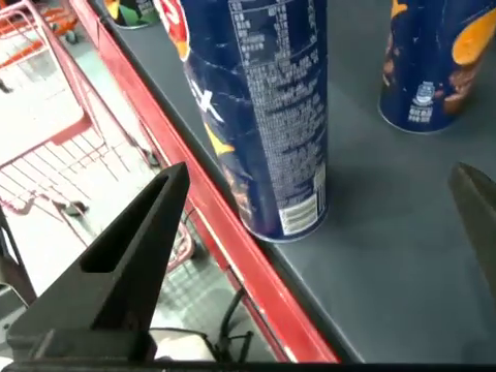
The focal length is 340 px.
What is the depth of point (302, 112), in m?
0.144
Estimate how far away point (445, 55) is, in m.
0.214
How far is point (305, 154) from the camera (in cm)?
16.6
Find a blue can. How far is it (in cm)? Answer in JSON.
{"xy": [442, 29], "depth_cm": 20.2}
